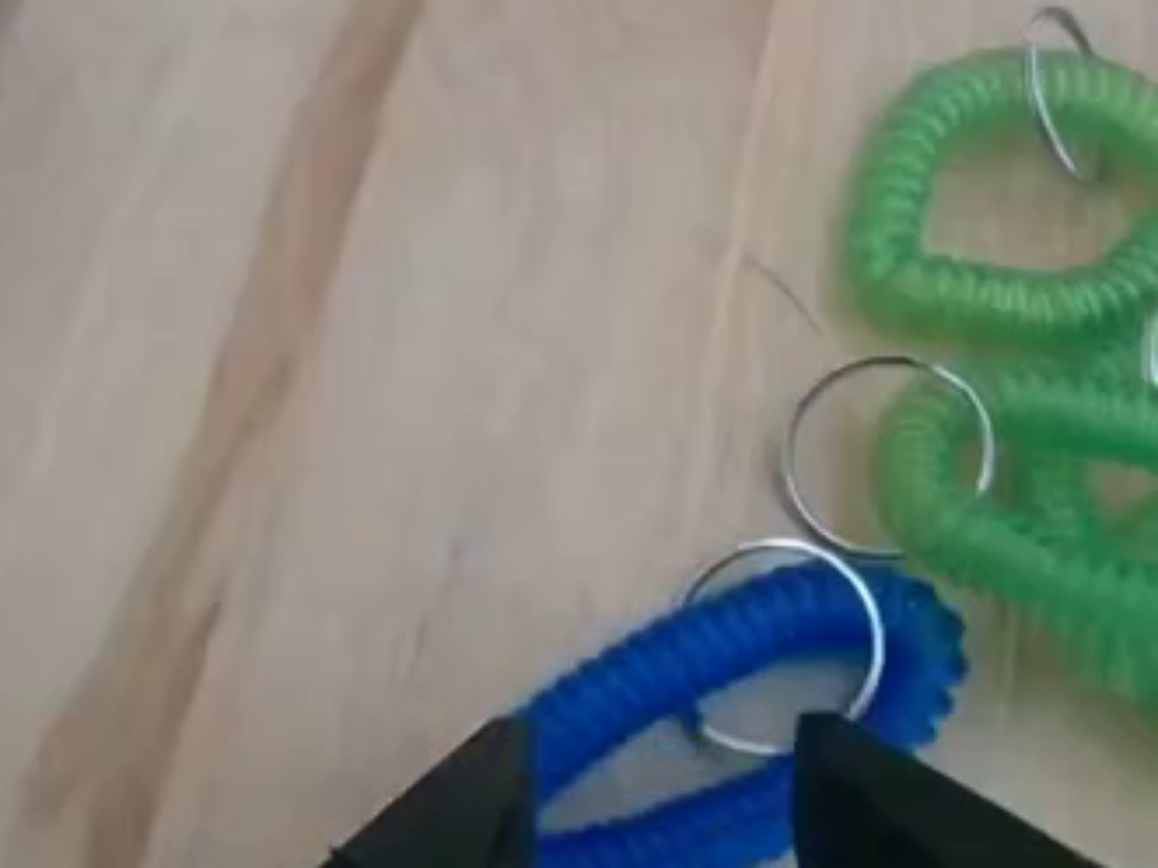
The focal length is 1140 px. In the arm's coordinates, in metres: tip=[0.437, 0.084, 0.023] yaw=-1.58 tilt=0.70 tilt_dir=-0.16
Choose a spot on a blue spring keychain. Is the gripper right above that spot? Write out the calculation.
Blue spring keychain: pixel (638, 855)
Going straight down, the gripper lands at: (620, 786)
Error right in the picture ≈ 0.001 m
Error up in the picture ≈ -0.008 m
Picture right, in the arm's axes = (cos(yaw), sin(yaw)) = (cos(-1.58), sin(-1.58)) = (-0.009, -1.000)
Picture up, in the arm's axes = (-sin(yaw), cos(yaw)) = (1.000, -0.009)
Move = error right · picture right + error up · picture up = 0.001 · (-0.009, -1.000) + (-0.008) · (1.000, -0.009) = (-0.008, -0.001) m
Target = tip + move = (0.437, 0.084) + (-0.008, -0.001) = (0.429, 0.083) m
Length of the move = √((-0.008)² + (-0.001)²) = 0.008 m
Lined up (within 0.02 m)? 0.008 < 0.02, so yes
